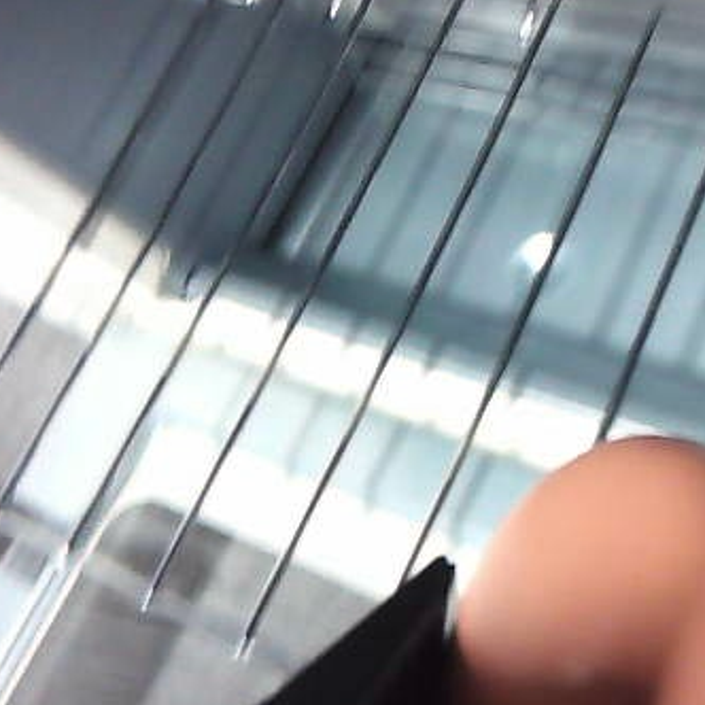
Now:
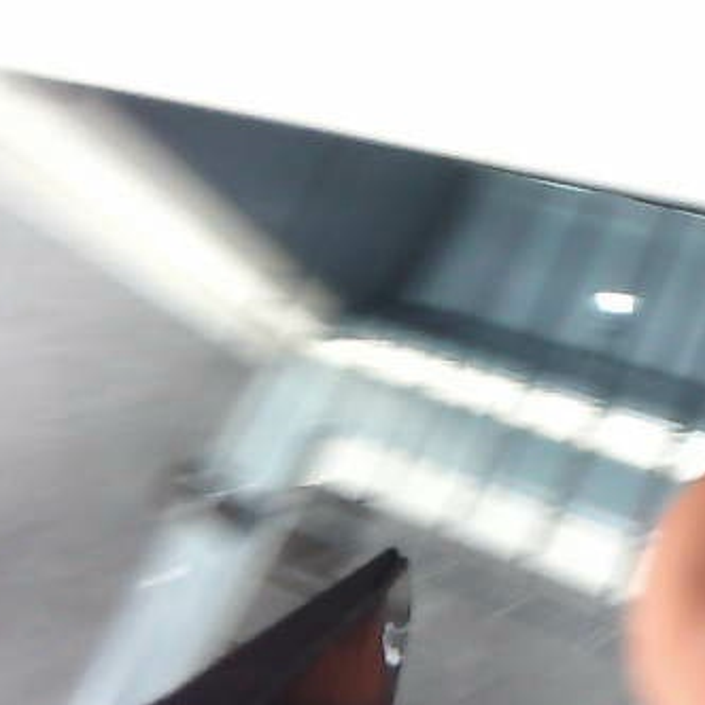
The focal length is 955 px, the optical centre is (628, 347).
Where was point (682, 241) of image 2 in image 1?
[617, 171]
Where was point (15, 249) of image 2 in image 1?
out of view
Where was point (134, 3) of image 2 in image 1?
out of view
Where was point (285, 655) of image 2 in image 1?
on the gripper
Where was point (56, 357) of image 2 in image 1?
out of view
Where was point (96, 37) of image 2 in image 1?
out of view
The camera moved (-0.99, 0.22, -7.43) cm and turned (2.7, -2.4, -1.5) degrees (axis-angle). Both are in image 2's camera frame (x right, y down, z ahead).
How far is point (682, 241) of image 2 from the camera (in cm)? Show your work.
In image 1: (617, 171)
Lens distortion: small
Corrected for the turn = (617, 171) rotated by (-2.7, 2.4, 1.5) degrees = (661, 217)
Shift in y = 217 - 241 = -24 px
Pixels from centre = 217 - 347 = -130 px
Depth = (focal length × move down - pixels from centre × move ahead) / shift = (955 × 0.22 - (-130) × (-7.43)) / (-24) = (210.1 - 965.9) / (-24) = -755.8 / (-24) = 31.5 cm
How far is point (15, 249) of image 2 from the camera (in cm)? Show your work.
In image 1: out of view, so can't triangulate
Depth ≈ 45.2 cm
